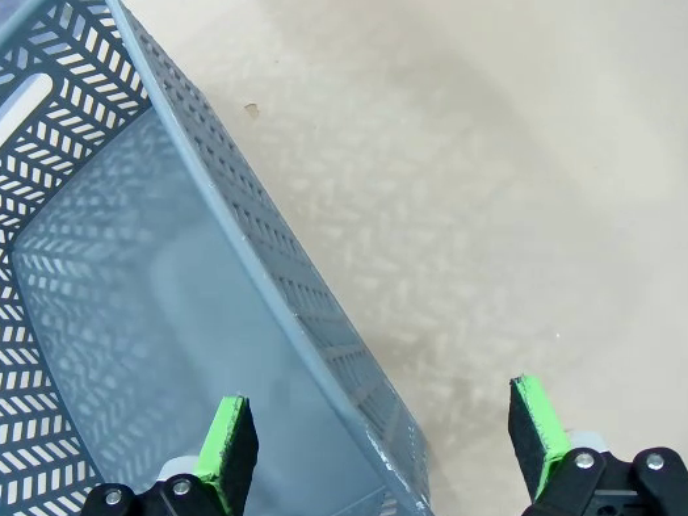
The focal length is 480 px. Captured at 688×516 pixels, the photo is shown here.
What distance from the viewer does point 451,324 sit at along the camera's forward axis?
9.48 inches

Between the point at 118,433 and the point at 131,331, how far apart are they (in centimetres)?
6.9

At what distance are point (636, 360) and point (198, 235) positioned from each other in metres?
0.26

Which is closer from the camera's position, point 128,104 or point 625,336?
point 625,336

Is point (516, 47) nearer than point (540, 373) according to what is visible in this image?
No

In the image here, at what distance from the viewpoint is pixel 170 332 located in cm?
26.9

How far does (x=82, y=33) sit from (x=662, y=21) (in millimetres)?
355

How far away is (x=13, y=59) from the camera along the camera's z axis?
196mm

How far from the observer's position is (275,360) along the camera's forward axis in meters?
0.25

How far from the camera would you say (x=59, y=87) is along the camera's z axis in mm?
232

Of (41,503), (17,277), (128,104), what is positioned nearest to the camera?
(41,503)

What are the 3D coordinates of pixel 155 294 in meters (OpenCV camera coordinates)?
(-0.115, 0.023, 0.274)

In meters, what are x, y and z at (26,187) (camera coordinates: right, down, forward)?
(-0.223, -0.048, 0.279)

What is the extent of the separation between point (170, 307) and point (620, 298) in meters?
0.26

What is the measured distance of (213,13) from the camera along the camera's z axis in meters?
0.30

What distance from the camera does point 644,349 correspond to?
0.709ft

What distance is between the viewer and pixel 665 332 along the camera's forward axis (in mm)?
214

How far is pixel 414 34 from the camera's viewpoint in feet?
0.88

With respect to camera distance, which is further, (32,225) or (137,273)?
(32,225)

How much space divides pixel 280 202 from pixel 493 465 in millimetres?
187

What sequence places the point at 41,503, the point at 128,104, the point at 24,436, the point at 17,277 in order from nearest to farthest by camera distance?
the point at 41,503 < the point at 24,436 < the point at 128,104 < the point at 17,277

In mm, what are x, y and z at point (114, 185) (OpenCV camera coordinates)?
(-154, -47, 290)

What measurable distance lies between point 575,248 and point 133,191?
10.58 inches
